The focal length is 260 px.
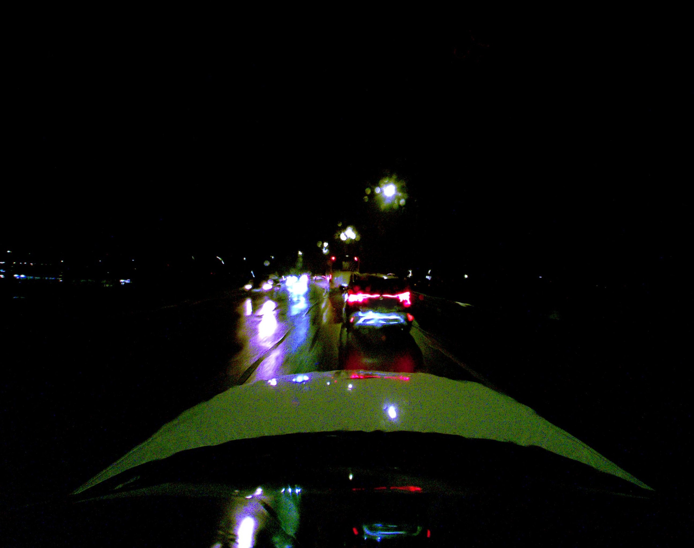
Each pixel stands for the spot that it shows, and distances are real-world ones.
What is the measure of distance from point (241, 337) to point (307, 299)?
909cm

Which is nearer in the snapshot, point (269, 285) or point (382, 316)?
point (382, 316)

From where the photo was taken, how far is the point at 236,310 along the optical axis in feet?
35.8

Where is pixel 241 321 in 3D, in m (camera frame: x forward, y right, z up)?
(8.39, -3.55, -1.56)

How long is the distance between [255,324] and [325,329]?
2278 mm

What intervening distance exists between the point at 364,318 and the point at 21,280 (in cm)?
1275

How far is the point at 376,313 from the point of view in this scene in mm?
5797

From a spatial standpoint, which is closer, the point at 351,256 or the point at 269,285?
the point at 269,285

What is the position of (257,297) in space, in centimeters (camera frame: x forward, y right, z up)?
(1813, -656, -176)

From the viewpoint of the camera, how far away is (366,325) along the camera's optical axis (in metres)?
5.70

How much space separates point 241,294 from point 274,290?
2.60 meters

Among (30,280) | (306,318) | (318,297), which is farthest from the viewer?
(318,297)

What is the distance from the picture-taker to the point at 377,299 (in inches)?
232

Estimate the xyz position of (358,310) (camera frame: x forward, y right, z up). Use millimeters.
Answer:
(5889, 148, -851)

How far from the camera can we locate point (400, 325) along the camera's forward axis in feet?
19.2

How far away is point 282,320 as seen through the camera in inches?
340

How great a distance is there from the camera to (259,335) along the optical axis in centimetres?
655

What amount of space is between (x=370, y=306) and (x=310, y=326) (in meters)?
2.42

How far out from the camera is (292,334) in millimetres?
6584

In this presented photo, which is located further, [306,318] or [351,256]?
[351,256]

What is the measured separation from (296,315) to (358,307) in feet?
15.3

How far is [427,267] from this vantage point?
2437 centimetres

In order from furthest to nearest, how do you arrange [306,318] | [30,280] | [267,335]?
[30,280] → [306,318] → [267,335]
